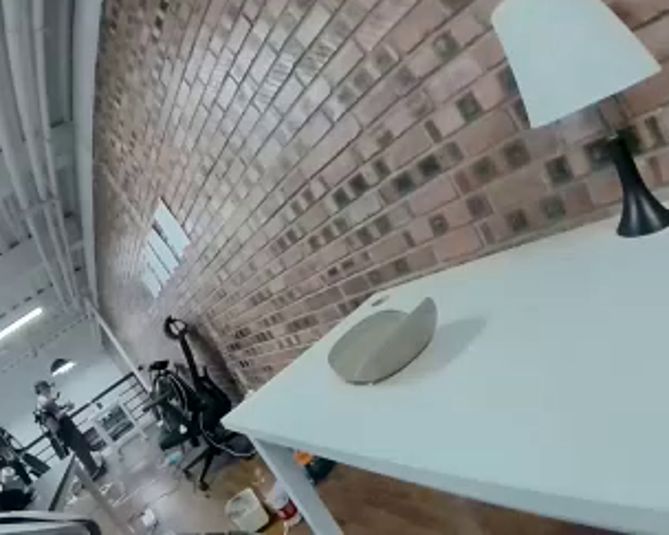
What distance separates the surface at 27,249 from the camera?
2.8 m.
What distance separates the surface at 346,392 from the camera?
0.5 m.
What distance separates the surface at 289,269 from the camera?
1.2 m.
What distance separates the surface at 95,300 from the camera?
3.6 m.
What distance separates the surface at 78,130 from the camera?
1.9 m.
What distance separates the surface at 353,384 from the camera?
0.5 m.
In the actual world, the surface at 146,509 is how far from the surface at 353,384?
2.4 m.
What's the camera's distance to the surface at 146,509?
1.7 m.
